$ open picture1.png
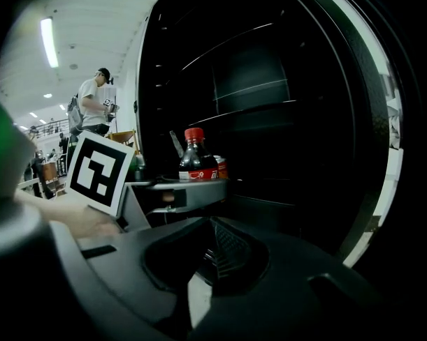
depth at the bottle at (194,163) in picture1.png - 13.8 centimetres
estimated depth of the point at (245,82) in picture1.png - 30.2 centimetres
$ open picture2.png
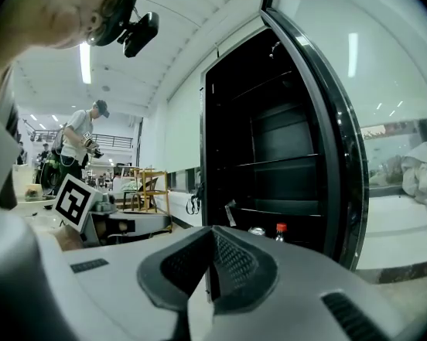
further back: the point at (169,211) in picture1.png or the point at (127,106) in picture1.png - The point at (127,106) in picture1.png
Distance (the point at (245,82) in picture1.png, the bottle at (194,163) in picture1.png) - 37.4 centimetres
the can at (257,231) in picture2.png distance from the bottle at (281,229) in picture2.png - 9.6 centimetres
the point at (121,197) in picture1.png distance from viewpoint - 7.1 centimetres
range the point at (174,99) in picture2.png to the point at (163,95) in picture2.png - 47.1 centimetres
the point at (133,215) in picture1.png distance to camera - 7.5 centimetres
